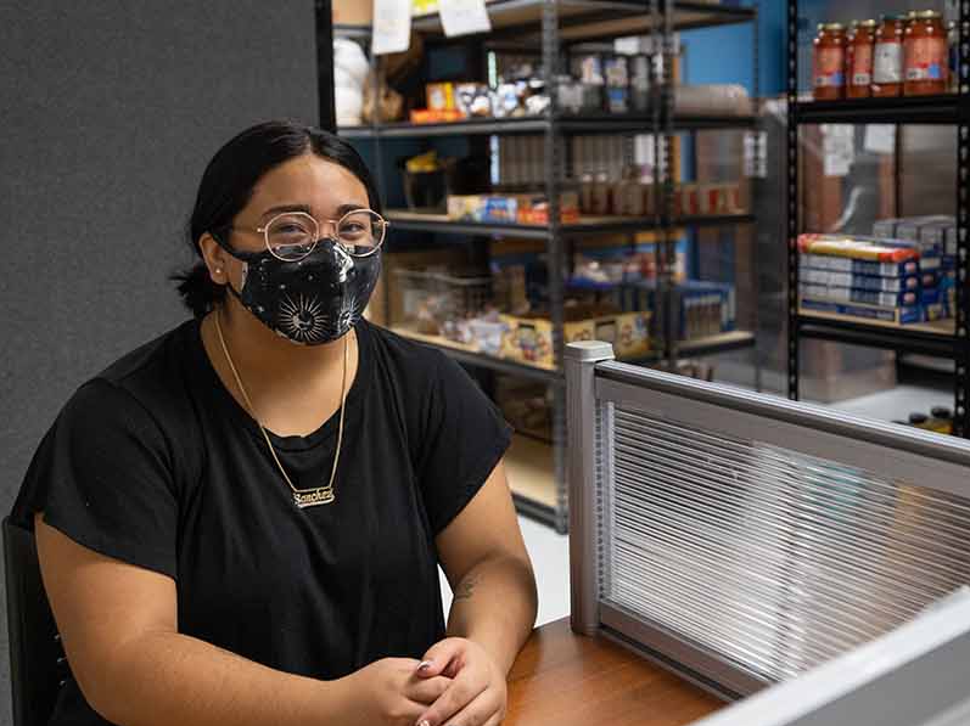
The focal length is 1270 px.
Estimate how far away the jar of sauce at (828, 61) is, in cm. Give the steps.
Opposite edges: (829, 23), (827, 99)
Real size ≈ 17.7 cm
Apparent size = √((829 − 827)² + (99 − 23)²) = 76 px
Depth = focal length × real size ÷ apparent size = 1270 × 17.7 ÷ 76 = 295.8 cm
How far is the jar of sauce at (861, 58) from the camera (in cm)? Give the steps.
Opposite edges: (862, 20), (857, 97)
Real size ≈ 17.5 cm
Apparent size = √((862 − 857)² + (97 − 20)²) = 77 px
Depth = focal length × real size ÷ apparent size = 1270 × 17.5 ÷ 77 = 288.6 cm
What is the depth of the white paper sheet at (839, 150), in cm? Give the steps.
Opposite edges: (837, 123), (837, 176)
Real size ≈ 25.0 cm
Apparent size = 176 − 123 = 53 px
Depth = focal length × real size ÷ apparent size = 1270 × 25.0 ÷ 53 = 599.1 cm
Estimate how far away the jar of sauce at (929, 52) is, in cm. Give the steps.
Opposite edges: (926, 10), (926, 94)
Real size ≈ 18.4 cm
Apparent size = 94 − 10 = 84 px
Depth = focal length × real size ÷ apparent size = 1270 × 18.4 ÷ 84 = 278.2 cm
